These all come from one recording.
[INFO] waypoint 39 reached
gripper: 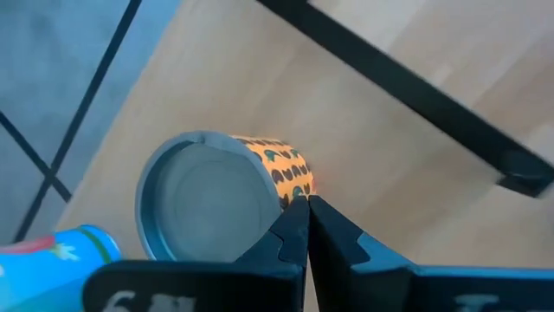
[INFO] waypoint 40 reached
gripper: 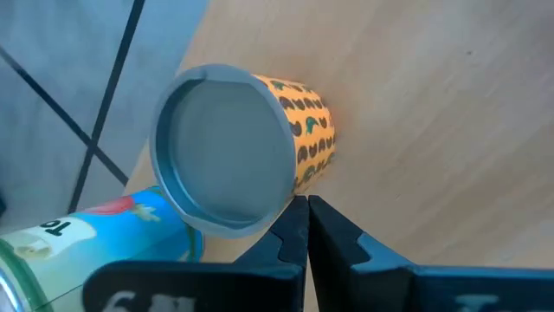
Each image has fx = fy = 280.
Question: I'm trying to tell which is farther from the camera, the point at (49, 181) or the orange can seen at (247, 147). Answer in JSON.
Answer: {"estimate": "point at (49, 181)"}

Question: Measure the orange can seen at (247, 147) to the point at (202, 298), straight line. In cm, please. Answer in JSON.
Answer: {"estimate_cm": 8.0}

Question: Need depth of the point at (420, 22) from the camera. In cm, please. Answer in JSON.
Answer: {"estimate_cm": 11.5}

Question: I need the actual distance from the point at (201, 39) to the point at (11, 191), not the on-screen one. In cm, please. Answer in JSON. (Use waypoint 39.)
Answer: {"estimate_cm": 246.9}

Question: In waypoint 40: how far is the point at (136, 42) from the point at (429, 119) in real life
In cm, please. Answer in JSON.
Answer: {"estimate_cm": 173.8}

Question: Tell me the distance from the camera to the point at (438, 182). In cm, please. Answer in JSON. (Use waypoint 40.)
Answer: {"estimate_cm": 12.3}

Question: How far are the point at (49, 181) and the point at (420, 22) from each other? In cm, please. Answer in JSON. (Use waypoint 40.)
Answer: {"estimate_cm": 275.3}

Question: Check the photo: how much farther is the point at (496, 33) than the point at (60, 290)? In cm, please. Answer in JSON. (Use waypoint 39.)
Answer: {"estimate_cm": 7.9}

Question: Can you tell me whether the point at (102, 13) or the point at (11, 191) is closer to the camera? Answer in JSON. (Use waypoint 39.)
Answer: {"estimate": "point at (102, 13)"}

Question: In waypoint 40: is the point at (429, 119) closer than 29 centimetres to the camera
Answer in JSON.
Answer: {"estimate": true}

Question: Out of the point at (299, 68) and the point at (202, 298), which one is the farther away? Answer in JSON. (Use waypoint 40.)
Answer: {"estimate": "point at (299, 68)"}

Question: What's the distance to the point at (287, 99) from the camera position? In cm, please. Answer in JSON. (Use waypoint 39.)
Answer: {"estimate_cm": 15.0}

